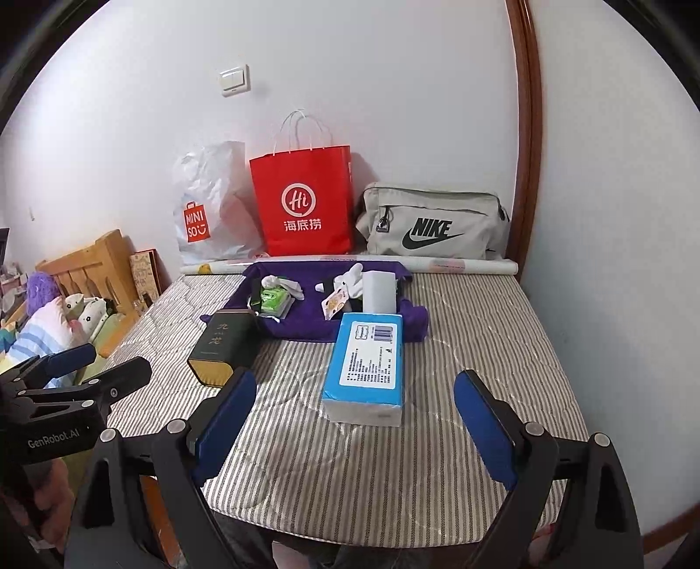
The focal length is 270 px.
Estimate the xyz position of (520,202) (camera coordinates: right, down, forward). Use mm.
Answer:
(472, -274, 637)

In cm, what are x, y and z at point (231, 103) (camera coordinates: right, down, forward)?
(-35.1, -54.9, 55.3)

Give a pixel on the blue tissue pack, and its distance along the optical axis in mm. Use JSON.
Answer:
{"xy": [368, 363], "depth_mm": 321}

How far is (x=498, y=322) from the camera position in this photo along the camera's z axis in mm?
457

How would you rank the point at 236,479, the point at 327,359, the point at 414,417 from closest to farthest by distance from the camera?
the point at 236,479 < the point at 414,417 < the point at 327,359

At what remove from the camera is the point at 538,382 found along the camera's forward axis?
13.15 inches

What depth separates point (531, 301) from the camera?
0.67m

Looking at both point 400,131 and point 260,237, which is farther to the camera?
point 260,237

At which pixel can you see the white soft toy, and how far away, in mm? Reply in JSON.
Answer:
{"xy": [352, 280], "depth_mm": 499}

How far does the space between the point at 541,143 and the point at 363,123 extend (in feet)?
1.59

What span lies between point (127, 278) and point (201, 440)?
3.885 feet

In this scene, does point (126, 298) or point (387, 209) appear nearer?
point (387, 209)

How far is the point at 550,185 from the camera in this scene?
516mm

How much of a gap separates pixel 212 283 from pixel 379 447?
0.56 m

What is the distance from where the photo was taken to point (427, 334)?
444 mm

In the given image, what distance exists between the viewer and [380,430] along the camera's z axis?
30.5cm

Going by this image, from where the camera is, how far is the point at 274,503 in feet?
0.74

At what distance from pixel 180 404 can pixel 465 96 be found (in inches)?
35.90

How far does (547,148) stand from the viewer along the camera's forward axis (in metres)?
0.49
